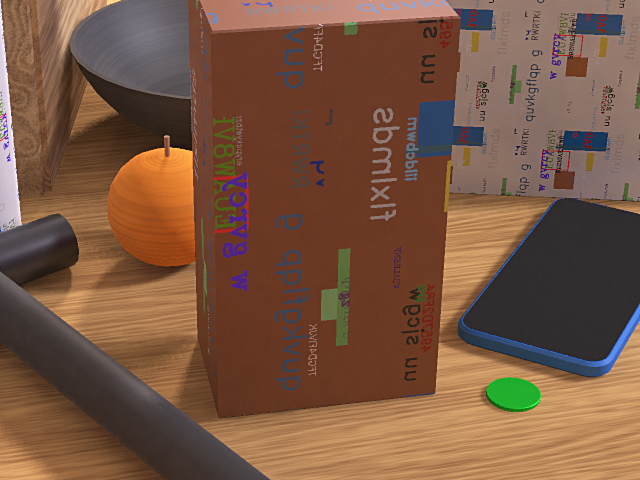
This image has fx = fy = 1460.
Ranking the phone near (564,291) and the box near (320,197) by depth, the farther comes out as the phone.
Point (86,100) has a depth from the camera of 886 millimeters.
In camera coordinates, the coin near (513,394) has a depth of 619 millimeters.
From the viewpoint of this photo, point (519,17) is 735 millimeters away.
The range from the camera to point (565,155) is 770 millimeters.
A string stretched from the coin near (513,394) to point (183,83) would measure 361 millimeters.
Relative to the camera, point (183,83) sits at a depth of 896 millimeters.
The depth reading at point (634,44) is 738 millimeters.
